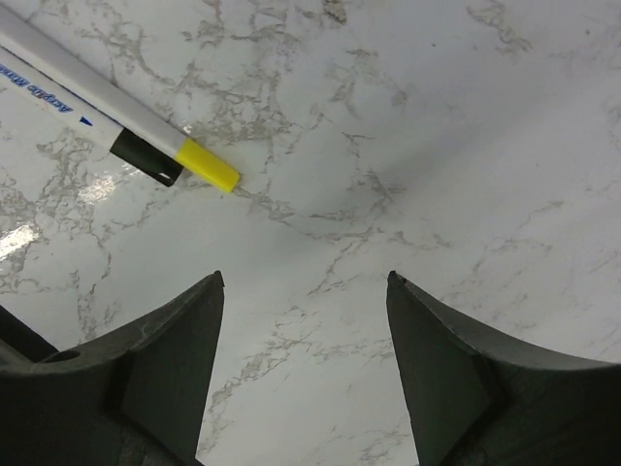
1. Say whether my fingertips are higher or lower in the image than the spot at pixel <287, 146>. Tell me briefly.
The fingertips are lower in the image.
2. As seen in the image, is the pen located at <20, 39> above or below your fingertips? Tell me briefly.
In the image, the pen located at <20, 39> is above the fingertips.
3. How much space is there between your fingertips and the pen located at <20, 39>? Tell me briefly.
14.7 cm from the fingertips.
